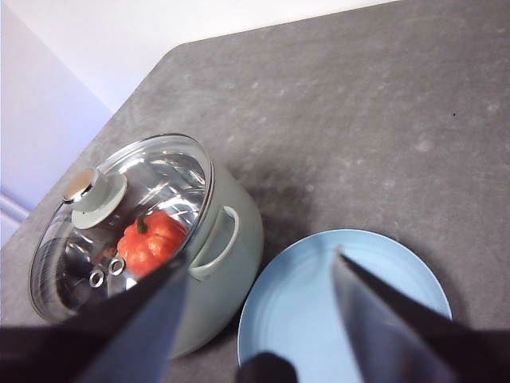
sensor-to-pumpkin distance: 40.1 centimeters
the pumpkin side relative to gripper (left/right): Left
